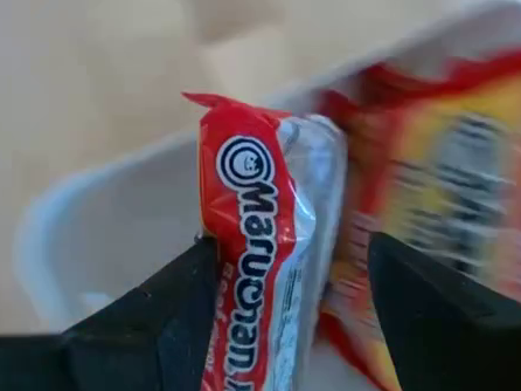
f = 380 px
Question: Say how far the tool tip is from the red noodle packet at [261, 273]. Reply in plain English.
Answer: It's 0.012 m.

